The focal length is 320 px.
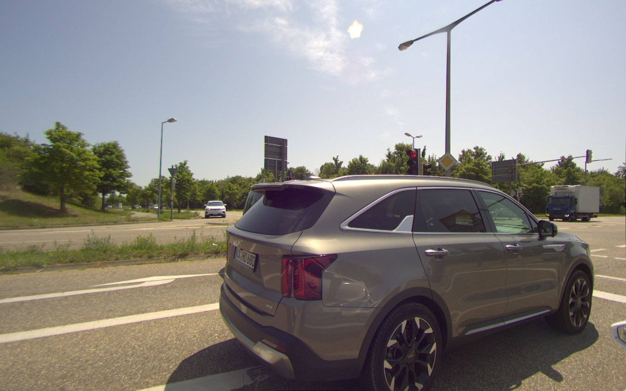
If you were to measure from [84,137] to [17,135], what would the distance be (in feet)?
53.5

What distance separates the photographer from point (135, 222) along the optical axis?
18051 mm

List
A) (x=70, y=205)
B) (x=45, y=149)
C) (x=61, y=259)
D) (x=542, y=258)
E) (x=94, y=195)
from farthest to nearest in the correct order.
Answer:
(x=94, y=195)
(x=70, y=205)
(x=45, y=149)
(x=61, y=259)
(x=542, y=258)

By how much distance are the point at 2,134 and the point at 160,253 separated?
3637cm

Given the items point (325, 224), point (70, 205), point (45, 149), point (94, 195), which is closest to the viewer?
point (325, 224)

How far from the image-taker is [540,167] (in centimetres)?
5981

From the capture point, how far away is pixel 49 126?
25.0 meters

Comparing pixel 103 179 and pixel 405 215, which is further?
pixel 103 179

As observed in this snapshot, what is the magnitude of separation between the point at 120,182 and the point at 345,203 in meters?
39.5

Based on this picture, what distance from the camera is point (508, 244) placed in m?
3.15

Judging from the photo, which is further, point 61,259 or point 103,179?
point 103,179

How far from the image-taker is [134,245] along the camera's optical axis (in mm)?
7909

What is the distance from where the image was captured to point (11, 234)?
37.0ft

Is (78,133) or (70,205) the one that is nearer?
(78,133)

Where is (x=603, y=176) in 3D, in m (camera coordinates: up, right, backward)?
(4.72, 66.79, -74.32)

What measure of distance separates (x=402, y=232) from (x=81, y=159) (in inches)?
1288

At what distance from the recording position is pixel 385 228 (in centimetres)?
230

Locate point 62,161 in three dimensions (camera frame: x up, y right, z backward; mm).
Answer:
(2683, -19320, -24477)

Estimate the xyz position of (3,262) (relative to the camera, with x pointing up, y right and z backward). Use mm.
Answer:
(-1172, -5870, -6041)

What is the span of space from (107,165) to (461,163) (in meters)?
50.6

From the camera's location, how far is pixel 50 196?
29.9 metres

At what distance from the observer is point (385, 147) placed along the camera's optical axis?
65.2m

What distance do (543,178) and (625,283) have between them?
193 ft
